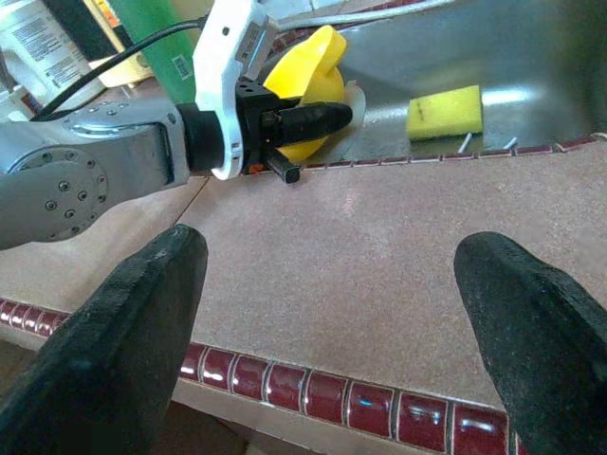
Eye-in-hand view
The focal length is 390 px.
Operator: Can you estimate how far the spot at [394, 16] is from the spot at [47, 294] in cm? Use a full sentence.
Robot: The distance from the spot at [47, 294] to the spot at [394, 16] is 47.9 centimetres.
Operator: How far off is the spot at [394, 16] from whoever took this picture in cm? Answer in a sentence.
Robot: The distance from the camera to the spot at [394, 16] comes out to 47.9 centimetres.
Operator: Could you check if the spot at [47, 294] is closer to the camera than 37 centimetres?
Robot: yes
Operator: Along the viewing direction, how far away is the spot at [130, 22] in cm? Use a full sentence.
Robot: Seen from the camera, the spot at [130, 22] lies at a depth of 41.4 centimetres.
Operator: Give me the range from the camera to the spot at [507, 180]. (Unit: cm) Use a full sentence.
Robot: From where the picture was taken, the spot at [507, 180] is about 19.9 centimetres away.
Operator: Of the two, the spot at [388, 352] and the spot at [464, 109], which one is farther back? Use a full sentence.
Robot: Of the spot at [388, 352] and the spot at [464, 109], the one sitting further away is the spot at [464, 109].
